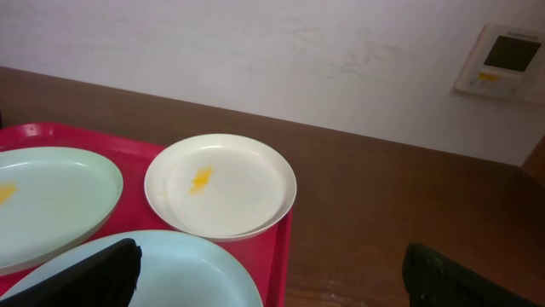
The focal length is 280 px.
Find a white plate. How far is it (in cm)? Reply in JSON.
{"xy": [220, 186], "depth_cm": 36.3}
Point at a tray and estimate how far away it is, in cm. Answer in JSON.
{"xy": [260, 251], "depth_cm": 29.4}
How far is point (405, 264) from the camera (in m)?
0.09
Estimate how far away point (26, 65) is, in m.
0.61
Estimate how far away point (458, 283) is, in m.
0.07
